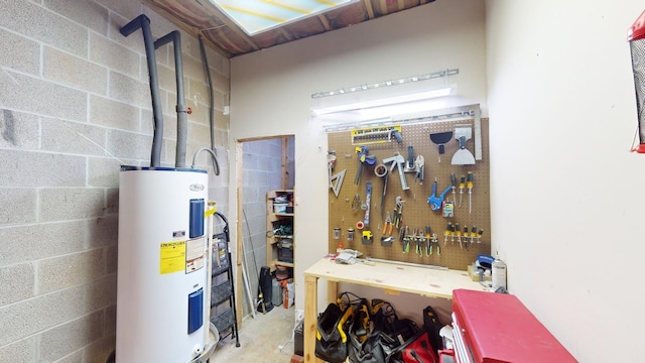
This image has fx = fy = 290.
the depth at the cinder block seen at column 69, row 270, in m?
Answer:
About 1.538 m.
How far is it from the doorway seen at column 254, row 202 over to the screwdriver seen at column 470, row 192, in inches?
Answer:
About 79.5 in.
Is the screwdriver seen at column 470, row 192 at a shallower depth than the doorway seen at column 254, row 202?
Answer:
Yes.
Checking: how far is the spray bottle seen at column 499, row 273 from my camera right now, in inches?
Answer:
About 58.3 in.
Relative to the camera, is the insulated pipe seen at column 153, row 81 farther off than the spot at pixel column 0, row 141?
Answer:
Yes.
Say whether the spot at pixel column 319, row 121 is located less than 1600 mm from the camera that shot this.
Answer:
No.
